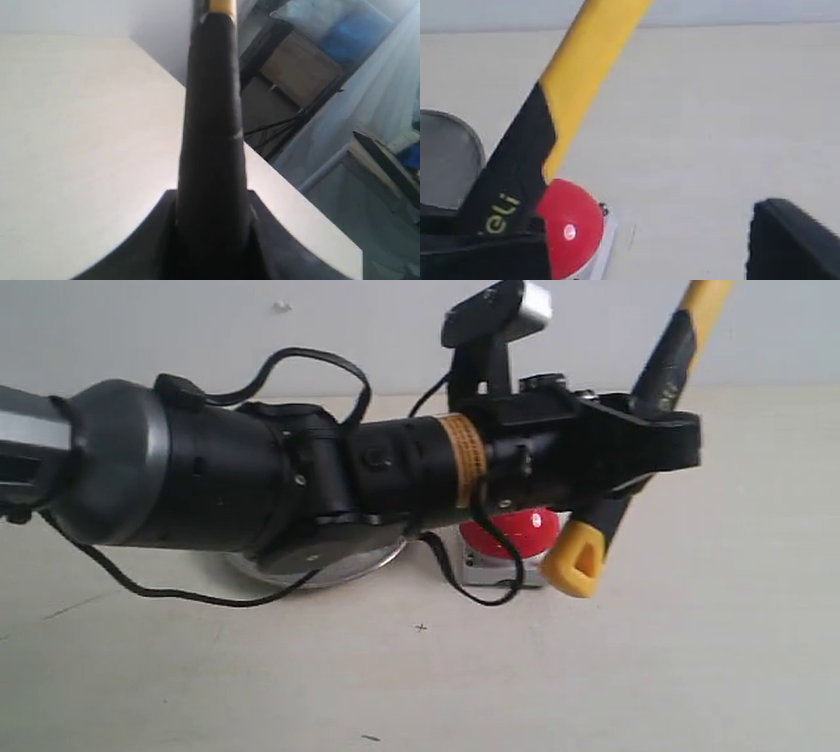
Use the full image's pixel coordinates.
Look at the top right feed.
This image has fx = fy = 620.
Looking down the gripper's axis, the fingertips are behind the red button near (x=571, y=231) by 30.4 centimetres.
